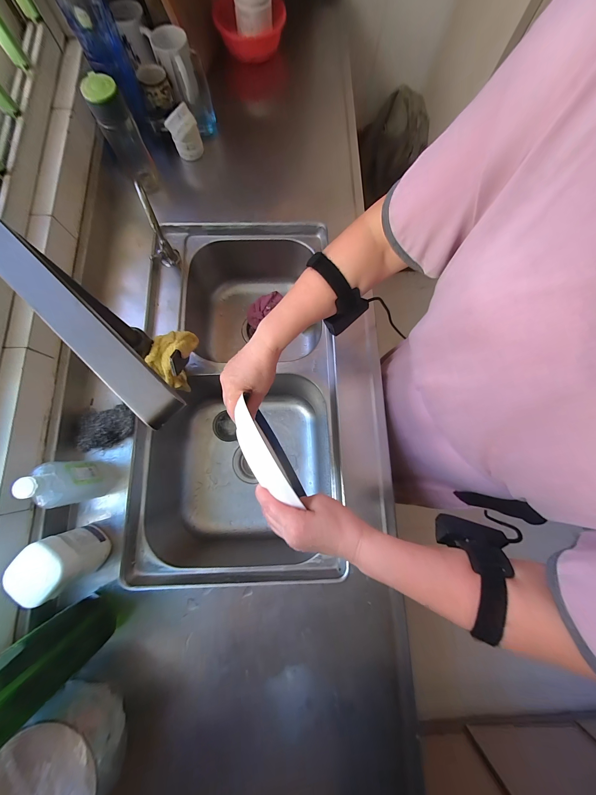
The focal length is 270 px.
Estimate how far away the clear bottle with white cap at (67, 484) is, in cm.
42.5
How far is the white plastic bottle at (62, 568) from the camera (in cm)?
41.0
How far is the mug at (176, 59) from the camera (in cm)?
61.6
